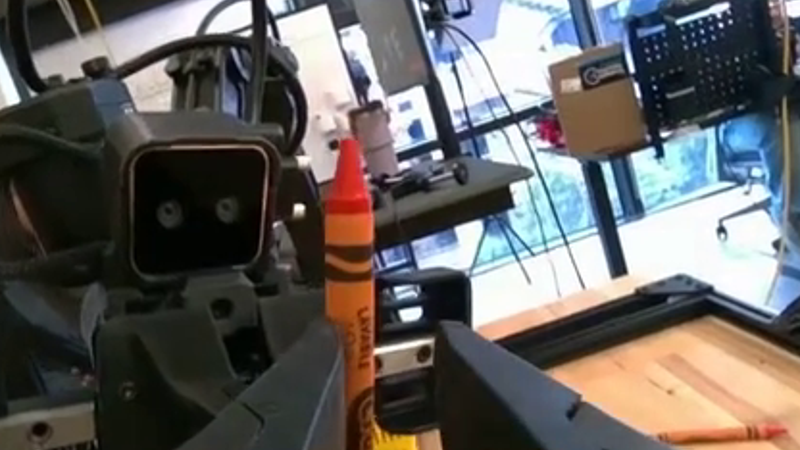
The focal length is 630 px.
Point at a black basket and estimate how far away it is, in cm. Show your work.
Location: (702, 45)
Endpoints: (693, 1), (731, 114)
Size in pixels = sqrt((731 - 693)^2 + (114 - 1)^2) = 119 px
Actual size ≈ 41.4 cm
Distance from the camera = focal length * actual size / size in pixels = 630 * 41.4 / 119 = 219.2 cm
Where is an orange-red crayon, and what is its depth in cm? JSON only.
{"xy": [741, 433], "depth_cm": 46.7}
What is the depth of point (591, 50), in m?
2.215
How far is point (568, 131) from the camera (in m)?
2.300
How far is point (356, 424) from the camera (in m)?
0.109
